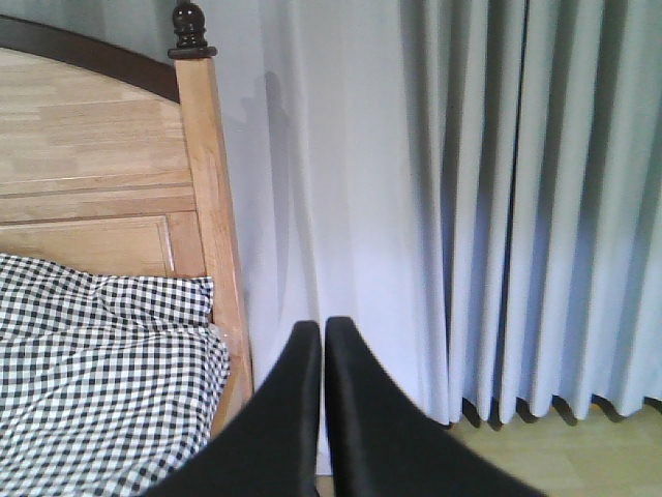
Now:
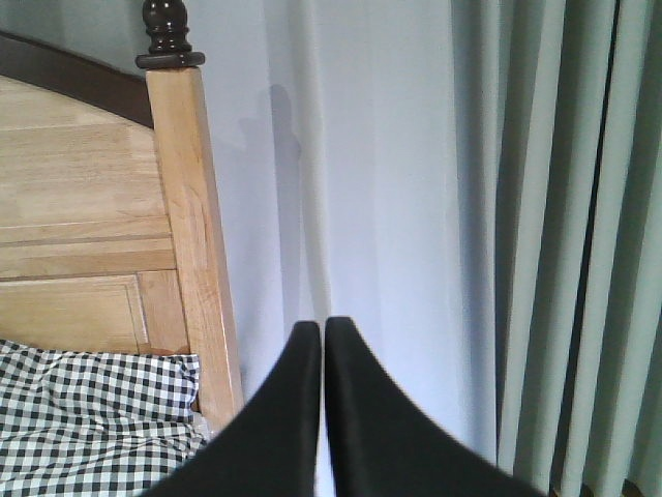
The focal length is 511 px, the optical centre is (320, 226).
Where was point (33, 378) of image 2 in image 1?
[88, 292]
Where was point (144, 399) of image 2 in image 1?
[172, 308]
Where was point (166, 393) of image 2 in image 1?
[188, 305]
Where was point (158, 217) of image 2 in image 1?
[183, 170]
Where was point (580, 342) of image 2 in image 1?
[509, 274]
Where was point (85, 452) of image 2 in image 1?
[133, 338]
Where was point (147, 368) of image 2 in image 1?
[174, 286]
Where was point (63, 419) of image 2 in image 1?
[114, 320]
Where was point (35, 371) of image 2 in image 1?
[89, 288]
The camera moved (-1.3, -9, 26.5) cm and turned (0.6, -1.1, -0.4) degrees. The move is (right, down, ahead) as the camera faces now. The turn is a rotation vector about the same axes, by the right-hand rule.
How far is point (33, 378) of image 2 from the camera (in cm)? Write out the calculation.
Match in image 1: (88, 292)
Lens distortion: small
With the camera's turn undone = (88, 292) rotated by (-0.6, 1.1, 0.4) degrees = (99, 295)
Disparity in y = 295 − 378 = -83 px
Pixels from centre = 295 − 226 = 69 px
Depth = (focal length × move down − pixels from centre × move ahead) / disparity = (511 × (-9) − 69 × 26.5) / (-83) = (-4599 − 1828.5) / (-83) = -6427.5 / (-83) = 77.4 cm
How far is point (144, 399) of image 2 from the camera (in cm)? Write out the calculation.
Match in image 1: (172, 308)
Lens distortion: small
With the camera's turn undone = (172, 308) rotated by (-0.6, 1.1, 0.4) degrees = (182, 312)
Disparity in y = 312 − 399 = -87 px
Pixels from centre = 312 − 226 = 86 px
Depth = (focal length × move down − pixels from centre × move ahead) / disparity = (511 × (-9) − 86 × 26.5) / (-87) = (-4599 − 2279) / (-87) = -6878 / (-87) = 79.1 cm
